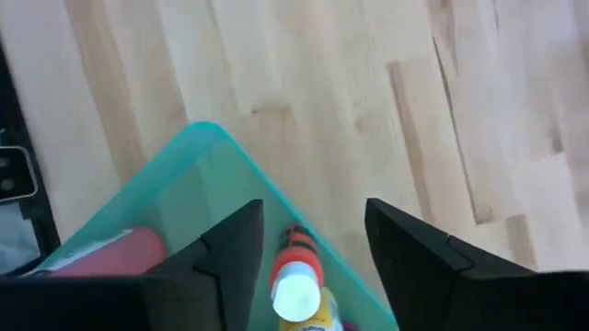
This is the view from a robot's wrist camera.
Tell the distance of the fingers tips to the orange-collared bottle located at <296, 277>. Don't use digits. -> sixty-nine millimetres
